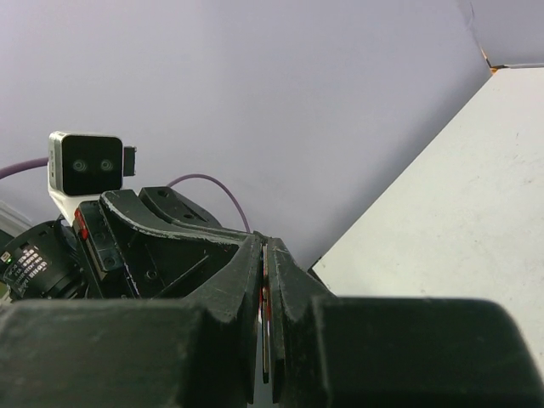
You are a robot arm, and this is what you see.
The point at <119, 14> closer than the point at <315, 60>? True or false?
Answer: True
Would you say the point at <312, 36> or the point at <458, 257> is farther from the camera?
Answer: The point at <312, 36>
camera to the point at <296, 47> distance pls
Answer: 73.3 centimeters
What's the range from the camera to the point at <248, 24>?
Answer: 69.0 centimeters
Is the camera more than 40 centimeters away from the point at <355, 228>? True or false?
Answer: True
